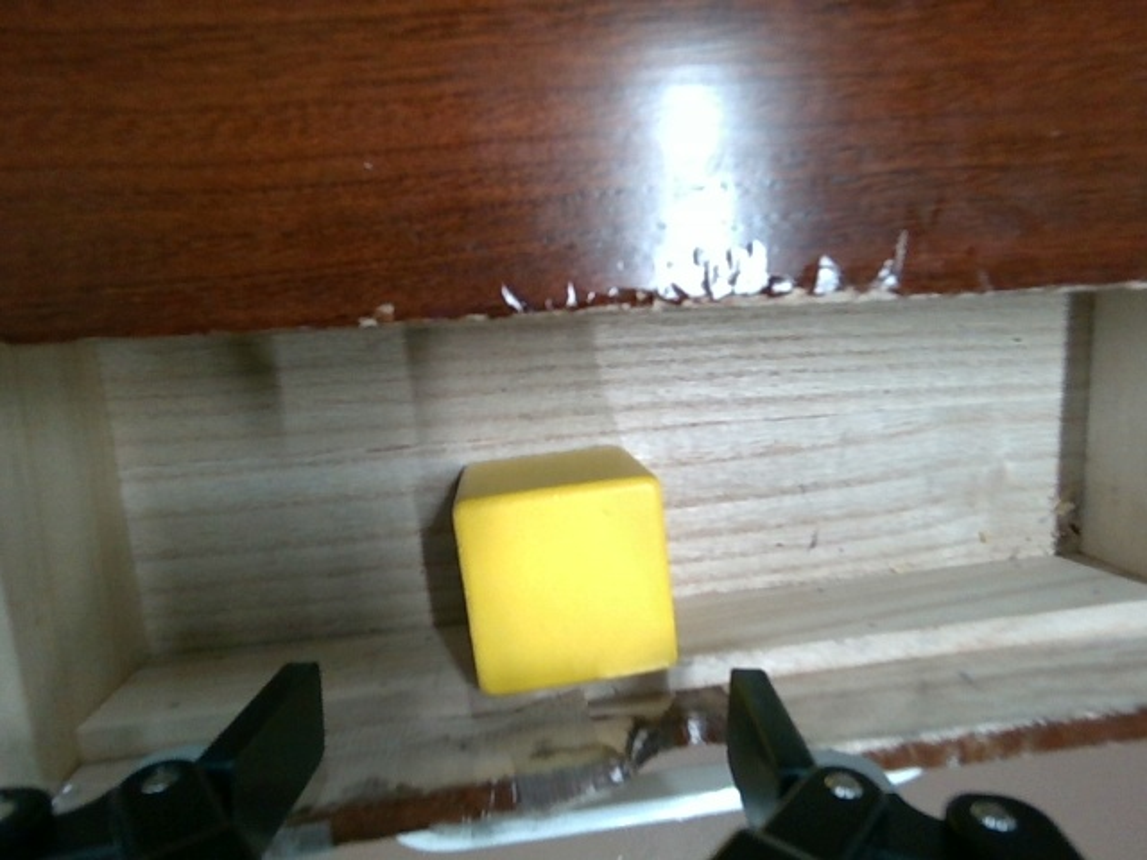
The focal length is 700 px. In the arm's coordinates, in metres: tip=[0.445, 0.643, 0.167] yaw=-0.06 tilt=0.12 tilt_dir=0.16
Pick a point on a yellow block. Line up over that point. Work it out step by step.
Yellow block: at (561, 568)
Where the gripper would land: (531, 680)
Gap right in the image ≈ 0.007 m
Gap up in the image ≈ 0.027 m
Image right, in the arm's axes = (cos(yaw), sin(yaw)) = (cos(-0.06), sin(-0.06)) = (0.998, -0.060)
Image up, in the arm's axes = (-sin(yaw), cos(yaw)) = (0.060, 0.998)
Move = gap right × image right + gap up × image up = 0.007 × (0.998, -0.060) + 0.027 × (0.060, 0.998) = (0.009, 0.027) m
Target = tip + move = (0.445, 0.643) + (0.009, 0.027) = (0.454, 0.670) m
Distance to move = √(0.009² + 0.027²) = 0.028 m
Lined up to begin with (within 0.02 m)? 0.028 ≥ 0.02, so no
